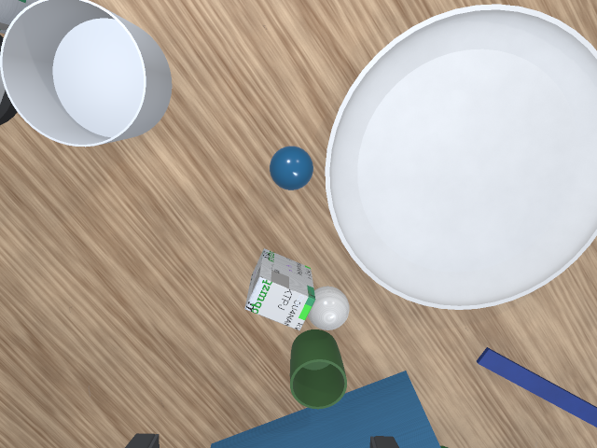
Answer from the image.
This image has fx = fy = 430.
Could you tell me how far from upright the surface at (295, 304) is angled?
approximately 90°
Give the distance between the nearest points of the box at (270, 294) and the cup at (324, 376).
approximately 4.1 cm
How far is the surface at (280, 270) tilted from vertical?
approximately 0°
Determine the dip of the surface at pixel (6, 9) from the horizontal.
approximately 90°
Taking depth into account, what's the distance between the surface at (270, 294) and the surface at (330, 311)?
approximately 7.2 cm
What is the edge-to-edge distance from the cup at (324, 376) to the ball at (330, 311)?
approximately 1.3 cm
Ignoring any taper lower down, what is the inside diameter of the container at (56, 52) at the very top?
approximately 10.0 cm
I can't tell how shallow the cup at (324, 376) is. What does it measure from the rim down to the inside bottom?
approximately 5.7 cm
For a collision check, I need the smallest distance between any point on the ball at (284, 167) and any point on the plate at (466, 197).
approximately 1.1 cm
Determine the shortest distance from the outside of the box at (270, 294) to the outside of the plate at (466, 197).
approximately 4.2 cm
